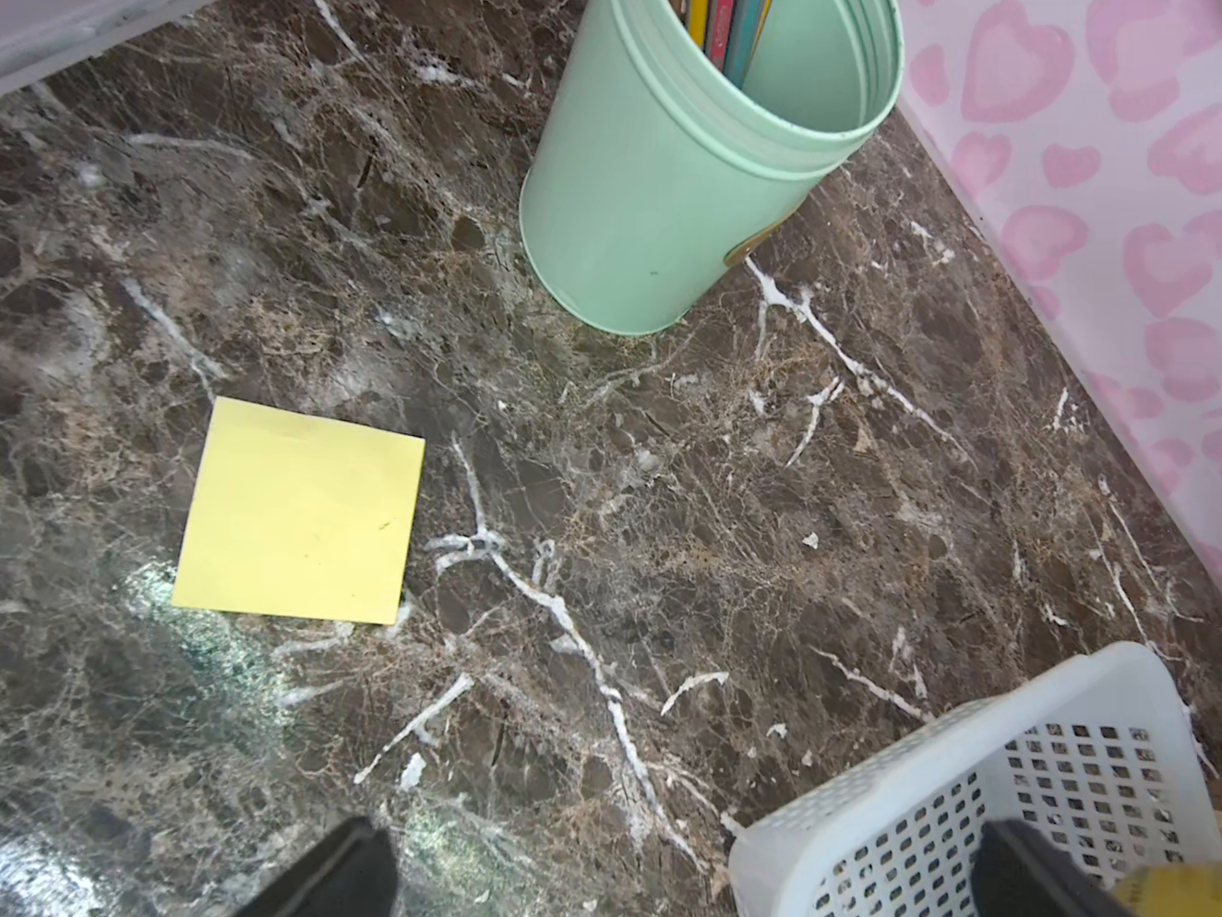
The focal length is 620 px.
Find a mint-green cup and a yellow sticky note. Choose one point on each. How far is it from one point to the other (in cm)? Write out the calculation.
Mint-green cup: pixel (676, 163), depth ≈ 21.5 cm
Yellow sticky note: pixel (300, 517), depth ≈ 25.2 cm
Gap across the image ≈ 19.2 cm
Depth gap = 25.2 - 21.5 = 3.7 cm
Total distance = √(gap across the image² + depth gap²) = √(19.2² + 3.7²) = 19.6 cm
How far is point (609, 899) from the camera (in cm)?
28.7
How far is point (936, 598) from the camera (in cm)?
40.5
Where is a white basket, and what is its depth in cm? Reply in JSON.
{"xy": [1075, 752], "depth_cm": 35.1}
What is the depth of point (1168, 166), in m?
0.409
